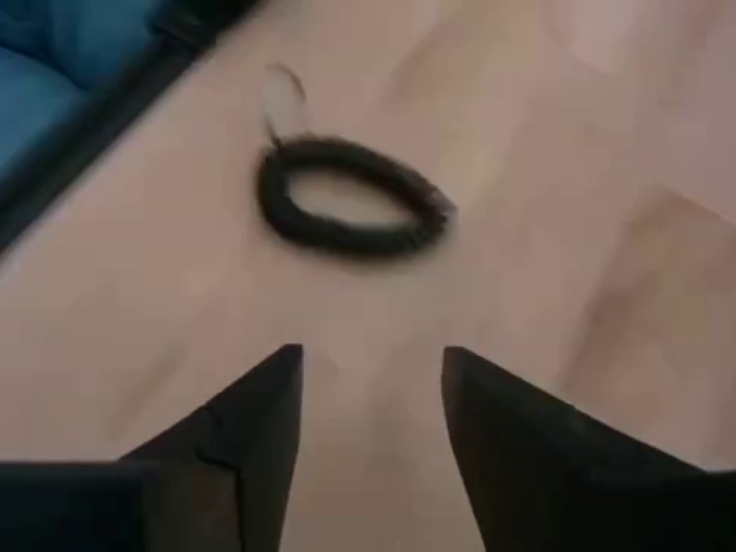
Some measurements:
Query: How much distance separates the camera from the spot at pixel [374, 526]? In mm, please.
Result: 118 millimeters.
Query: Of the two, the spot at pixel [232, 287] and the spot at pixel [462, 31], which is closest to the camera?
Result: The spot at pixel [232, 287].
Query: Which one is more distant from the lens: the spot at pixel [517, 509] or the spot at pixel [696, 180]?
Result: The spot at pixel [696, 180].
Query: how far away is the spot at pixel [713, 51] from the camera in this shot
In mm, please.
Result: 202 millimeters.
Query: How far back from the lens is the spot at pixel [525, 98]? In mm, please.
Result: 177 millimeters.
